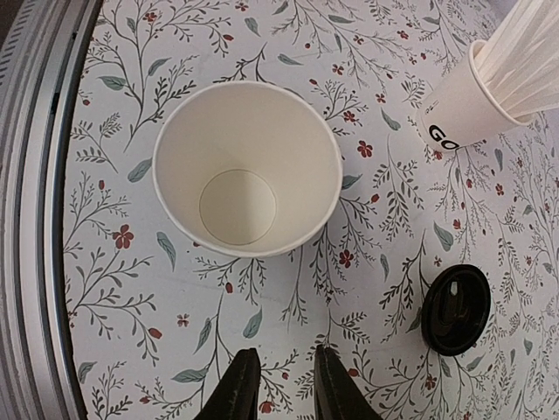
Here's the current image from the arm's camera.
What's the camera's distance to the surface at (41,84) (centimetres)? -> Its depth is about 22.1 cm.
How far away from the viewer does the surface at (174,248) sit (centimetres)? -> That's 22.1 cm.
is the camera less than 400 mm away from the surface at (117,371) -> yes
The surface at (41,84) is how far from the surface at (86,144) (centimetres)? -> Around 10.5 cm.
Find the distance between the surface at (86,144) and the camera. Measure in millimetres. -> Somewhere near 221 mm.
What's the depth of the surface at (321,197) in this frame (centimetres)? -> Roughly 15.2 cm from the viewpoint.
